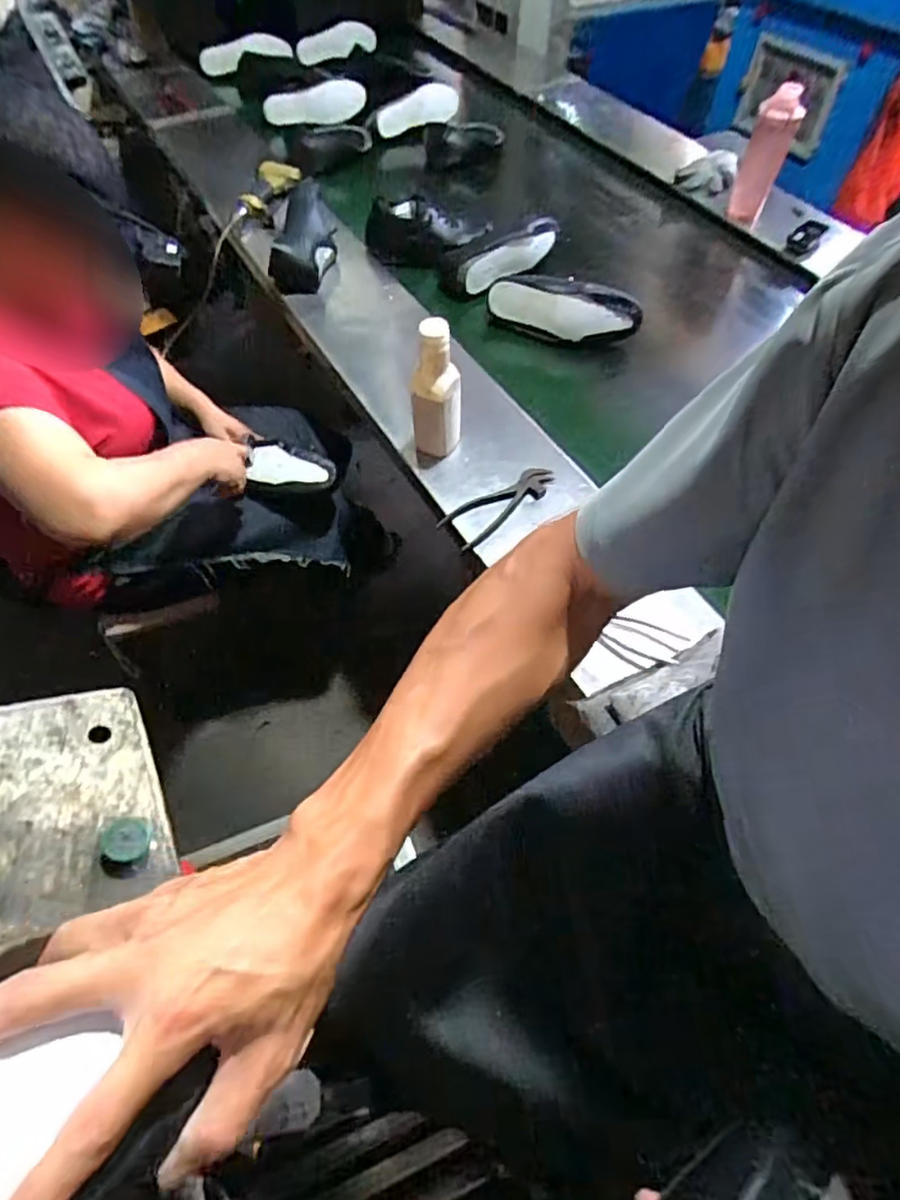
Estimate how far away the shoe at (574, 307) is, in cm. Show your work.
Edges: (486, 297), (640, 325)
True span parallel to the image plane ~ 29.7 cm
Span in the image = sqrt((640 - 486)**2 + (325 - 297)**2) = 157 px
Focal length ~ 630 px
Depth = focal length * true span / span in the image = 630 * 29.7 / 157 = 119.2 cm
